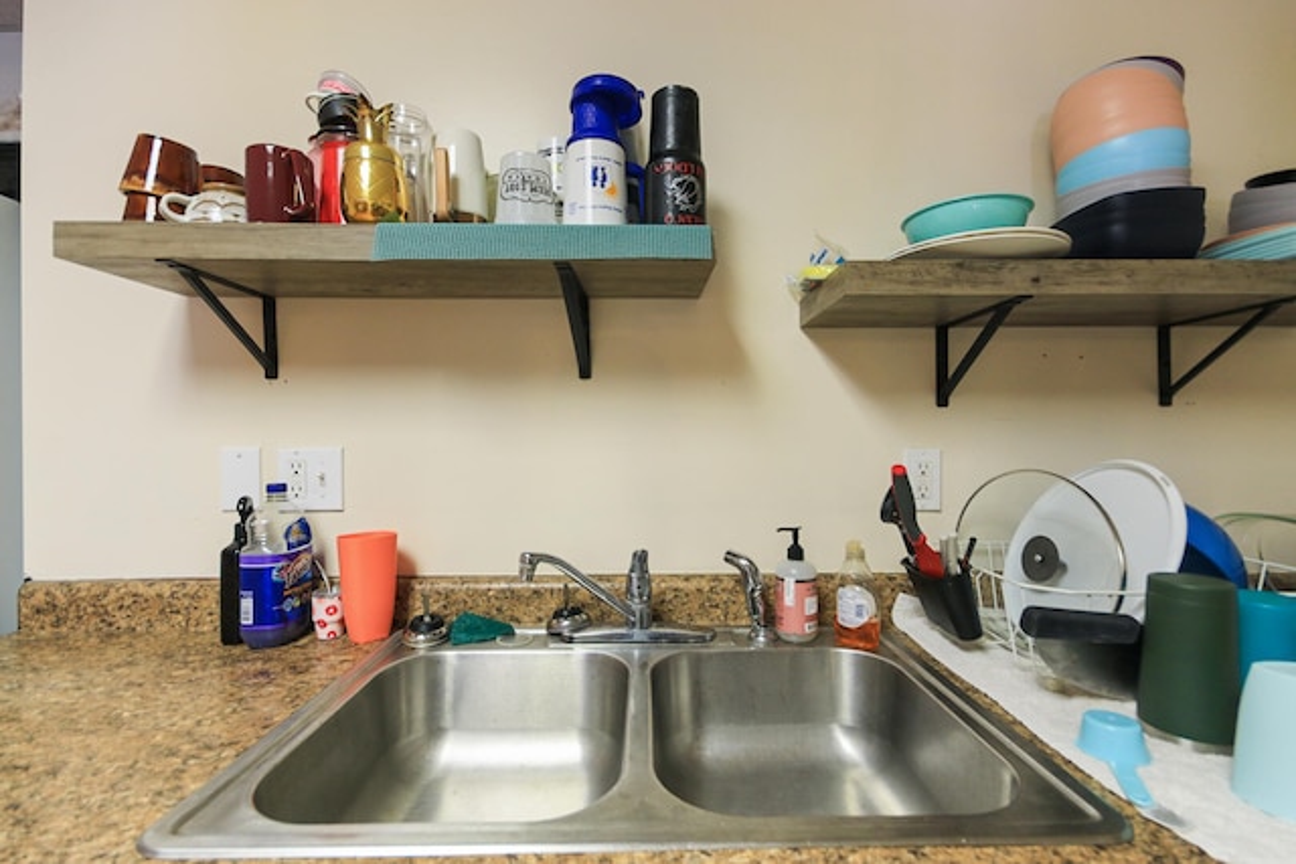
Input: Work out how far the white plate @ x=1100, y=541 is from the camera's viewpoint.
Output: Approx. 35.2 inches.
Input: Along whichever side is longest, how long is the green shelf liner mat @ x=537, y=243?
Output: Approx. 16.6 inches.
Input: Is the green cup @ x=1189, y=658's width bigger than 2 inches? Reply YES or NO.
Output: YES.
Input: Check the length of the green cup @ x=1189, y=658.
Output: Approx. 6.7 inches.
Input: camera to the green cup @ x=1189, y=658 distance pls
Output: Approx. 27.5 inches.
